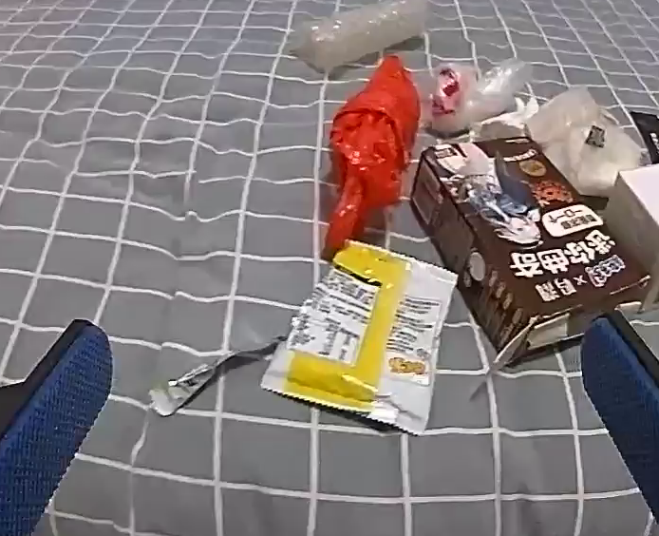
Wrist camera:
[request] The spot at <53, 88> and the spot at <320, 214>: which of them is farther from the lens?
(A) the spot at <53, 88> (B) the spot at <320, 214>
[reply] A
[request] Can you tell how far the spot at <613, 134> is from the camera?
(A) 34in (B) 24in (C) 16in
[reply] C
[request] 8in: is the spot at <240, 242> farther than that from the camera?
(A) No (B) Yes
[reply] B
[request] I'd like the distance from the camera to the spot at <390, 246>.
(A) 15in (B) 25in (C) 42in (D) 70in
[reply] A
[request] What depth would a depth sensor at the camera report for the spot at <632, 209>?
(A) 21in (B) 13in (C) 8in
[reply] B
